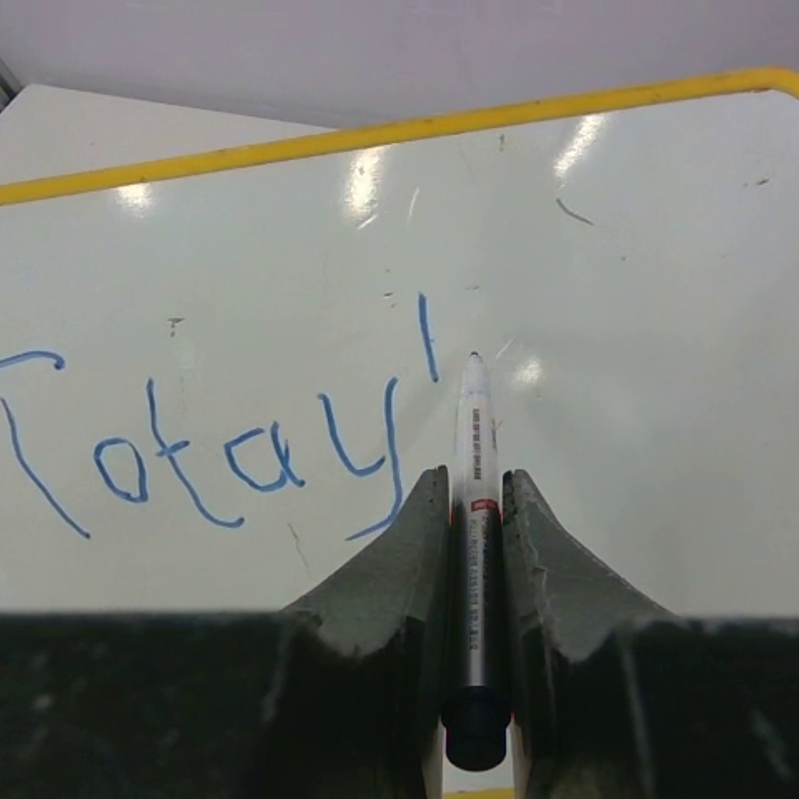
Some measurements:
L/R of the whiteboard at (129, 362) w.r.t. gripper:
left
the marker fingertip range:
2.3 inches
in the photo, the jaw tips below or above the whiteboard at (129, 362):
below
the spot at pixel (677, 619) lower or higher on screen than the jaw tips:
lower
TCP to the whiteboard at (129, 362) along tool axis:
3.2 inches
